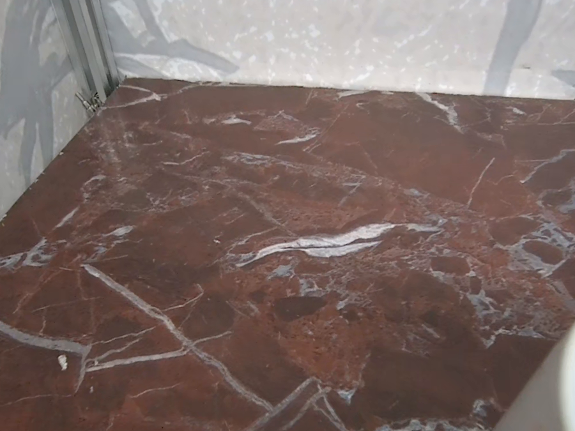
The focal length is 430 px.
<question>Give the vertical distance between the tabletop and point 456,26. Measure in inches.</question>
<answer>1.4</answer>
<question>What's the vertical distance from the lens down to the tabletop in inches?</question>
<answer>7.1</answer>
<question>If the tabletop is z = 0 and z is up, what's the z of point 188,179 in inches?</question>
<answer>0.0</answer>
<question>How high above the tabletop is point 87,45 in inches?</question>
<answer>0.9</answer>
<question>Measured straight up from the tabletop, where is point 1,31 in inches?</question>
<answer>2.5</answer>
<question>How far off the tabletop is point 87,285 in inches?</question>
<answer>0.0</answer>
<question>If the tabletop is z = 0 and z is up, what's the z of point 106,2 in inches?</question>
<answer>2.0</answer>
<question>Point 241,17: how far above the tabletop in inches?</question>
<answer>1.6</answer>
